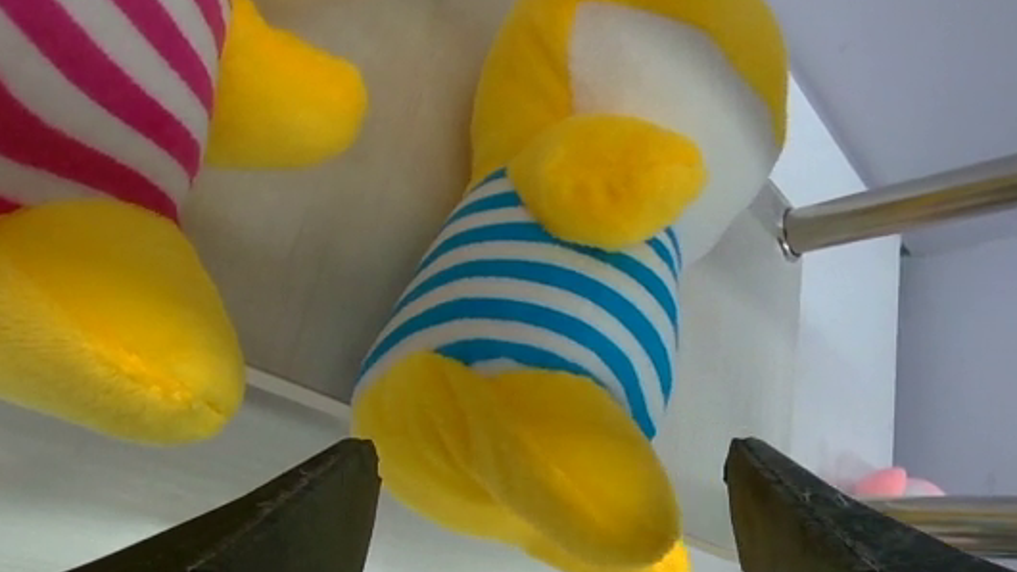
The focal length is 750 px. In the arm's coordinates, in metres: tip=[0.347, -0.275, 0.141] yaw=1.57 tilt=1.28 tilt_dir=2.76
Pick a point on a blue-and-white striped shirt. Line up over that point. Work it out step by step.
Blue-and-white striped shirt: pixel (501, 296)
Where the gripper would land: (551, 455)
Offset right in the picture ≈ -0.004 m
Offset up in the picture ≈ 0.034 m
Picture right, in the arm's axes = (cos(yaw), sin(yaw)) = (cos(1.57), sin(1.57)) = (0.001, 1.000)
Picture up, in the arm's axes = (-sin(yaw), cos(yaw)) = (-1.000, 0.001)
Move = offset right * picture right + offset up * picture up = -0.004 * (0.001, 1.000) + 0.034 * (-1.000, 0.001) = (-0.034, -0.004) m
Goal = tip + move = (0.347, -0.275) + (-0.034, -0.004) = (0.313, -0.279) m
Distance to move = sqrt((-0.034)^2 + (-0.004)^2) = 0.034 m
Lined up to begin with (within 0.02 m)? 0.034 >= 0.02, so no
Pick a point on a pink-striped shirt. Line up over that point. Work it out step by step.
Pink-striped shirt: pixel (96, 8)
Where the gripper would land: (551, 455)
Offset right in the picture ≈ -0.086 m
Offset up in the picture ≈ 0.052 m
Picture right, in the arm's axes = (cos(yaw), sin(yaw)) = (cos(1.57), sin(1.57)) = (0.001, 1.000)
Picture up, in the arm's axes = (-sin(yaw), cos(yaw)) = (-1.000, 0.001)
Move = offset right * picture right + offset up * picture up = -0.086 * (0.001, 1.000) + 0.052 * (-1.000, 0.001) = (-0.052, -0.086) m
Goal = tip + move = (0.347, -0.275) + (-0.052, -0.086) = (0.295, -0.361) m
Distance to move = sqrt((-0.052)^2 + (-0.086)^2) = 0.100 m
Lined up to begin with (within 0.02 m)? 0.100 >= 0.02, so no
